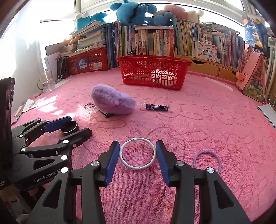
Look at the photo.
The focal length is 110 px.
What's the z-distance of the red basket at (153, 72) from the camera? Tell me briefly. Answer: Around 26.3 centimeters.
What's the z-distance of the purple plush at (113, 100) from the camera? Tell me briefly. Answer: Around 14.0 centimeters.
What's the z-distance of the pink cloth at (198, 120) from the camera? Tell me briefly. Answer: Around 17.2 centimeters.
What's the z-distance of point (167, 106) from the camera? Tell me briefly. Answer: Around 19.2 centimeters.
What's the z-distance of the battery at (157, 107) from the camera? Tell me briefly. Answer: Around 19.4 centimeters.
